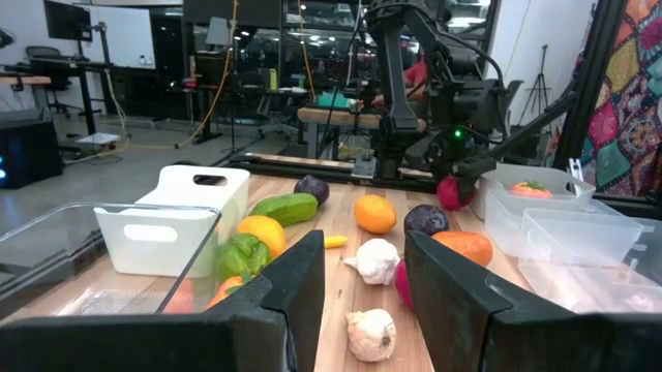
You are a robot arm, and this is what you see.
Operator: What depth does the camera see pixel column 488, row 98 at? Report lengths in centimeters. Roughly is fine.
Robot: Depth: 51 cm.
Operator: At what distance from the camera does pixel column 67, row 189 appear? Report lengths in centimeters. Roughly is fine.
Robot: Depth: 289 cm.
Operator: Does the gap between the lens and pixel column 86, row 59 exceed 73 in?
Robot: yes
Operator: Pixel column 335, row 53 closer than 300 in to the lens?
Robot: yes
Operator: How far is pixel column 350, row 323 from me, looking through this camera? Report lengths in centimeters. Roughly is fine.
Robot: It's about 31 cm away.
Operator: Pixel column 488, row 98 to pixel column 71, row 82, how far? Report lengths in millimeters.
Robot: Close to 4717 mm.
